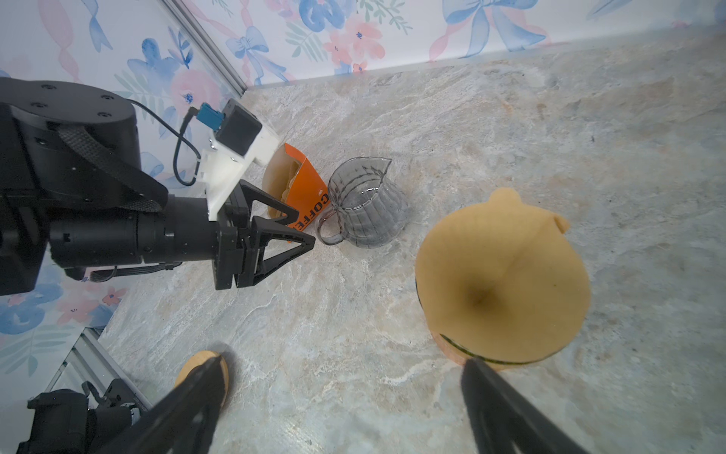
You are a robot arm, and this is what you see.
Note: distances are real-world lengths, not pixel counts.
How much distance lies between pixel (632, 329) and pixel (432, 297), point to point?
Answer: 0.231 meters.
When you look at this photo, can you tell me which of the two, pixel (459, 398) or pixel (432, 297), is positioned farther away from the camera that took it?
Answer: Pixel (459, 398).
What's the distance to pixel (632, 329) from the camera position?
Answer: 0.245 meters.
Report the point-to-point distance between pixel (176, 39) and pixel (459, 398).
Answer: 0.938 meters.
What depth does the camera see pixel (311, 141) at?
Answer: 0.557 meters.
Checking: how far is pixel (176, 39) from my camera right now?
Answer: 0.667 meters.
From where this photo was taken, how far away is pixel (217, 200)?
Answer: 0.222 meters.
